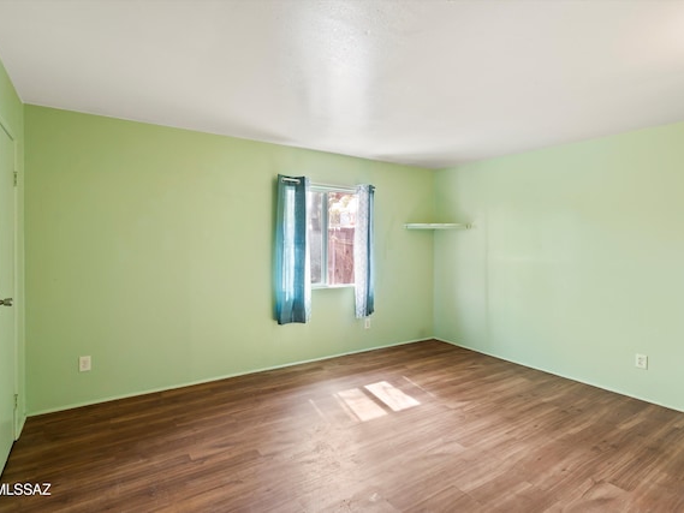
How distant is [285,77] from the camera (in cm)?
225

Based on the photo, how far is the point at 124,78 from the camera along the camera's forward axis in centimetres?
227

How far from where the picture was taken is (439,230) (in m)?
5.09

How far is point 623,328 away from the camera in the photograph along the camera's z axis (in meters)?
3.38

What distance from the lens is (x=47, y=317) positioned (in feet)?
8.99

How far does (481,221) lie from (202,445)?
381 cm

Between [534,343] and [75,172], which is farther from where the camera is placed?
[534,343]

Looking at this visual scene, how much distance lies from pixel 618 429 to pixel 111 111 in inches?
177

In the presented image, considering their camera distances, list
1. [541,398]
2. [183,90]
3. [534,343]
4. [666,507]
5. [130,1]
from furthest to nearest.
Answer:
[534,343] → [541,398] → [183,90] → [666,507] → [130,1]

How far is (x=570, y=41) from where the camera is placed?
188 cm

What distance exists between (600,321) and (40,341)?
4.79 meters

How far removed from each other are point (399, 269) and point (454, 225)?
889 mm

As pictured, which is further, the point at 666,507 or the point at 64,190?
the point at 64,190

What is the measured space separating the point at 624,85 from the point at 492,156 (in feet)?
6.37

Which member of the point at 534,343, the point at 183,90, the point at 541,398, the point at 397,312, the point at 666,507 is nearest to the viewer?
the point at 666,507

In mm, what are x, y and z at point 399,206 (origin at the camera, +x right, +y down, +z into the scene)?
(746, -659, 4800)

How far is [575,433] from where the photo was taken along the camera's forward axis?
2.66 metres

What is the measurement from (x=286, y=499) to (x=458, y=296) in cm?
356

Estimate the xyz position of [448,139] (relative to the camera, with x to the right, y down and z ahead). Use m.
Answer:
(1.04, -1.14, 3.62)

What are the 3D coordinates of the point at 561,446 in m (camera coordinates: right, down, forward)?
(1.45, 1.26, 2.47)

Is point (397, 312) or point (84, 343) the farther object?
point (397, 312)

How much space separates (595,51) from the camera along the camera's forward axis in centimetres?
197

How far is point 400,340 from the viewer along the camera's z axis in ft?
16.0
